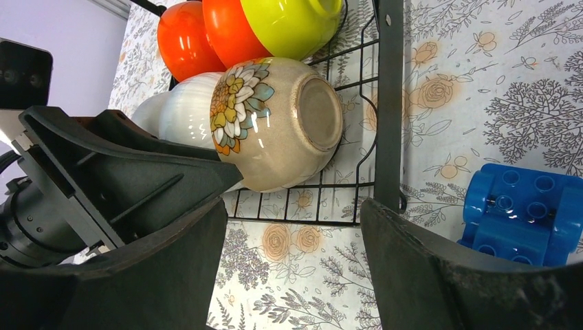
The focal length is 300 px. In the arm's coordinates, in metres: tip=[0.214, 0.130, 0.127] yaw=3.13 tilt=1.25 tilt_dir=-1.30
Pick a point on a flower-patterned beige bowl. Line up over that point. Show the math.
Flower-patterned beige bowl: pixel (276, 110)
Going straight down, the gripper lands at: (390, 222)
Offset right in the picture ≈ -0.031 m
Offset up in the picture ≈ 0.069 m
Picture right, in the arm's axes = (cos(yaw), sin(yaw)) = (cos(3.13), sin(3.13)) = (-1.000, 0.012)
Picture up, in the arm's axes = (-sin(yaw), cos(yaw)) = (-0.012, -1.000)
Move = offset right × picture right + offset up × picture up = -0.031 × (-1.000, 0.012) + 0.069 × (-0.012, -1.000) = (0.030, -0.069) m
Goal = tip + move = (0.214, 0.130) + (0.030, -0.069) = (0.244, 0.061) m
Distance to move = √(0.030² + (-0.069)²) = 0.075 m
Lined up before moving (within 0.02 m)? 0.075 ≥ 0.02, so no
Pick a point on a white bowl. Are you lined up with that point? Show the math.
White bowl: pixel (144, 117)
Going straight down, the gripper lands at: (390, 222)
Offset right in the picture ≈ -0.188 m
Offset up in the picture ≈ 0.104 m
Picture right, in the arm's axes = (cos(yaw), sin(yaw)) = (cos(3.13), sin(3.13)) = (-1.000, 0.012)
Picture up, in the arm's axes = (-sin(yaw), cos(yaw)) = (-0.012, -1.000)
Move = offset right × picture right + offset up × picture up = -0.188 × (-1.000, 0.012) + 0.104 × (-0.012, -1.000) = (0.187, -0.106) m
Goal = tip + move = (0.214, 0.130) + (0.187, -0.106) = (0.401, 0.024) m
Distance to move = √(0.187² + (-0.106)²) = 0.215 m
Lined up (within 0.02 m)? 0.215 ≥ 0.02, so no
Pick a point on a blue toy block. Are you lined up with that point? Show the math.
Blue toy block: pixel (523, 214)
Going straight down, the gripper lands at: (390, 222)
Offset right in the picture ≈ 0.089 m
Offset up in the picture ≈ -0.003 m
Picture right, in the arm's axes = (cos(yaw), sin(yaw)) = (cos(3.13), sin(3.13)) = (-1.000, 0.012)
Picture up, in the arm's axes = (-sin(yaw), cos(yaw)) = (-0.012, -1.000)
Move = offset right × picture right + offset up × picture up = 0.089 × (-1.000, 0.012) + (-0.003) × (-0.012, -1.000) = (-0.089, 0.004) m
Goal = tip + move = (0.214, 0.130) + (-0.089, 0.004) = (0.125, 0.134) m
Distance to move = √((-0.089)² + 0.004²) = 0.089 m
Lined up (within 0.02 m)? 0.089 ≥ 0.02, so no
